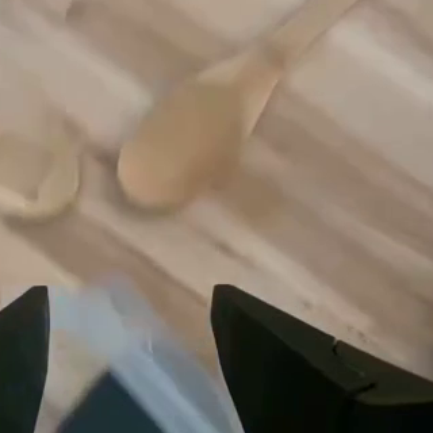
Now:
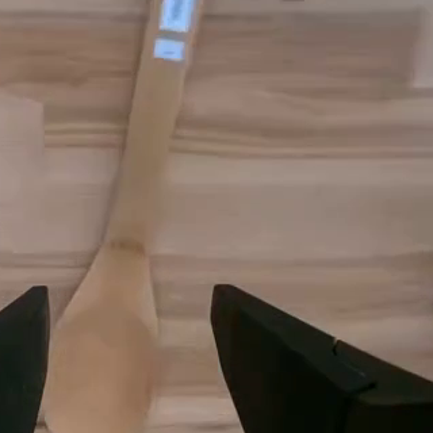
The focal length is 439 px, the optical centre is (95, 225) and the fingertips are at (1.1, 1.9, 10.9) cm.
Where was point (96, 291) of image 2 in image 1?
[230, 76]
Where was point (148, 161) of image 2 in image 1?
[325, 11]
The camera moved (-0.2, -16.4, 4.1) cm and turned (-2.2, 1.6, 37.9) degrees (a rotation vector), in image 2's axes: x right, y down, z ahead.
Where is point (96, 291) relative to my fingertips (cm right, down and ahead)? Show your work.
In image 1: (230, 76)
Lens distortion: small
With the camera's turn undone = (230, 76) rotated by (2.2, -1.6, -37.9) degrees = (93, 10)
Parallax in y = 10 − 291 = -281 px
Pixels from centre = 10 − 225 = -215 px
Depth = (focal length × move down − pixels from centre × move ahead) / parallax = (439 × (-16.4) − (-215) × 4.1) / (-281) = (-7199.6 − (-881.5)) / (-281) = -6318.1 / (-281) = 22.5 cm
Right of the camera = (x − centre x) × depth / focal length = (96 − 95) × 22.5 / 439 = 0.1 cm
Down from the camera = (y − centre y) × depth / focal length = (291 − 225) × 22.5 / 439 = 3.4 cm
Offset = (right, down, depth) − fingertips = (0.1, 3.4, 22.5) − (1.1, 1.9, 10.9) = (-1.0, 1.5, 11.6) cm
Between the fingers? no
